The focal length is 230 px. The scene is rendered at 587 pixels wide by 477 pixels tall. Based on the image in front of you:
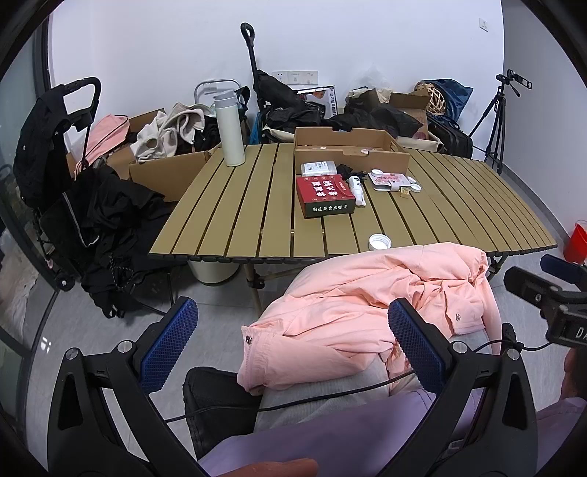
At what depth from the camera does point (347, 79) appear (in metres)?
0.998

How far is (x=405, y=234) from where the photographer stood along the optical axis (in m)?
0.402

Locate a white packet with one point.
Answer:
[318, 169]

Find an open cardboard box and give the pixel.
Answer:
[348, 149]

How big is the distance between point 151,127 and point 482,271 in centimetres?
118.2

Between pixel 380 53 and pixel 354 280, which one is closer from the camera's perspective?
pixel 354 280

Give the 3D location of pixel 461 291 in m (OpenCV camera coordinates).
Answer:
(0.244, 0.081, 0.249)

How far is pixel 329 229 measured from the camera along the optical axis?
0.417 meters

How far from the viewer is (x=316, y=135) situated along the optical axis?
0.689 meters

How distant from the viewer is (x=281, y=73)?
1006 millimetres

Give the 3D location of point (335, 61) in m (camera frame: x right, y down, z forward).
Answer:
(0.236, -0.933, 0.936)

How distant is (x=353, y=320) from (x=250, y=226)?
10.68 inches

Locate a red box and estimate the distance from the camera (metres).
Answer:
(324, 195), 0.438 metres

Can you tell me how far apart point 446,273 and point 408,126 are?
26.47 inches

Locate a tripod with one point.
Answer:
(499, 120)

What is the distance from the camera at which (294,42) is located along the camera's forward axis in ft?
2.870

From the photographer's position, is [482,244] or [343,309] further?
[482,244]

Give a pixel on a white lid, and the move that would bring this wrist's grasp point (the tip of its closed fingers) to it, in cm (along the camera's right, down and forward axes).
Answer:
(379, 241), offset (15.9, -2.3, 25.4)

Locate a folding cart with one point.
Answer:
(69,207)

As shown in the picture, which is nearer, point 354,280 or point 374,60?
point 354,280

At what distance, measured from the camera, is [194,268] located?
84.4 centimetres

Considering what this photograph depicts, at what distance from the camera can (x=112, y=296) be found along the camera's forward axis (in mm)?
593

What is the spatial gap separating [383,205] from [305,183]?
0.591 ft
